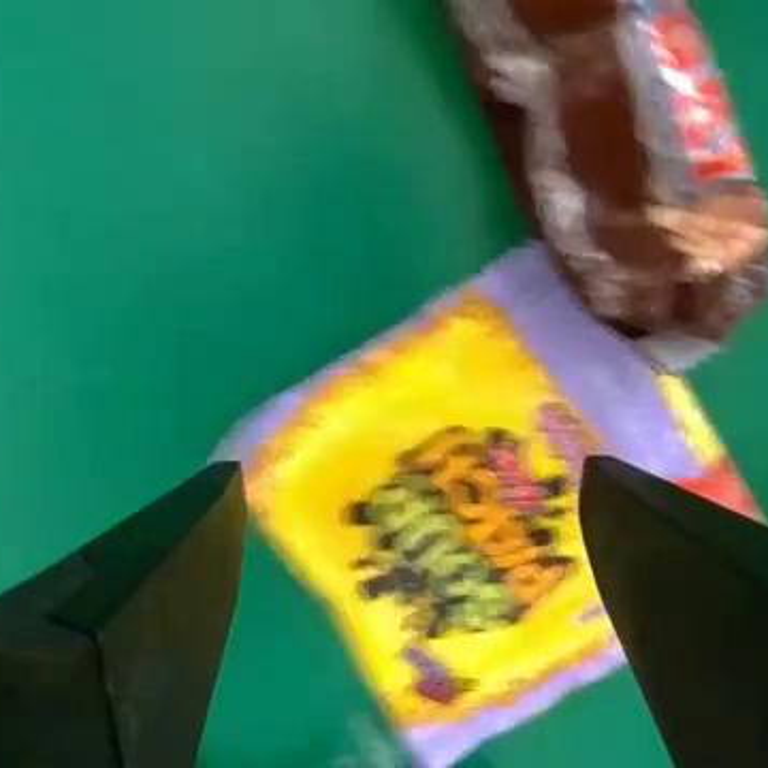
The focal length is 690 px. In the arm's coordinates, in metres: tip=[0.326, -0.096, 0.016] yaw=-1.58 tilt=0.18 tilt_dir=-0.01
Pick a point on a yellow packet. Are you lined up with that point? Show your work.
Yellow packet: at (461, 523)
Going straight down, the gripper lands at: (402, 473)
Gap right in the picture ≈ 0.011 m
Gap up in the picture ≈ -0.009 m
Picture right, in the arm's axes = (cos(yaw), sin(yaw)) = (cos(-1.58), sin(-1.58)) = (-0.009, -1.000)
Picture up, in the arm's axes = (-sin(yaw), cos(yaw)) = (1.000, -0.009)
Move = gap right · picture right + gap up · picture up = 0.011 · (-0.009, -1.000) + (-0.009) · (1.000, -0.009) = (-0.009, -0.011) m
New position = tip + move = (0.326, -0.096) + (-0.009, -0.011) = (0.317, -0.107) m
Distance to move = √((-0.009)² + (-0.011)²) = 0.014 m
Lined up (within 0.02 m)? 0.014 < 0.02, so yes
